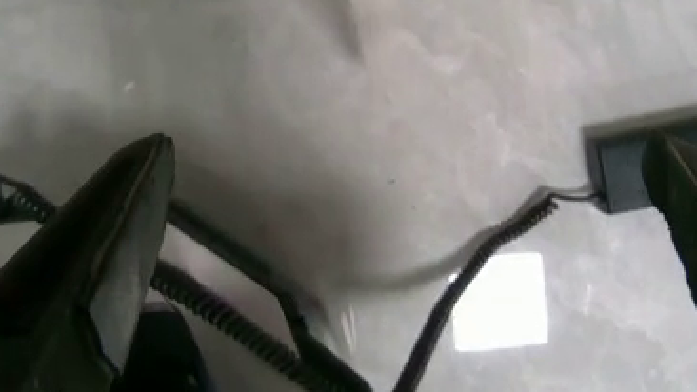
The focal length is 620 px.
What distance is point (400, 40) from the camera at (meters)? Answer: Approx. 0.807 m.
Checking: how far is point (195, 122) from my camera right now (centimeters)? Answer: Approx. 82.7 cm.
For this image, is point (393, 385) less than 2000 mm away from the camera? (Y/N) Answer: Y.
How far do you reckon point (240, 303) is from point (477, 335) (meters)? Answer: Approx. 0.360 m.
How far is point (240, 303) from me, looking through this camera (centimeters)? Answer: Approx. 61.6 cm.
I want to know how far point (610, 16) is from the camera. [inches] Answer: Approx. 31.6 in.
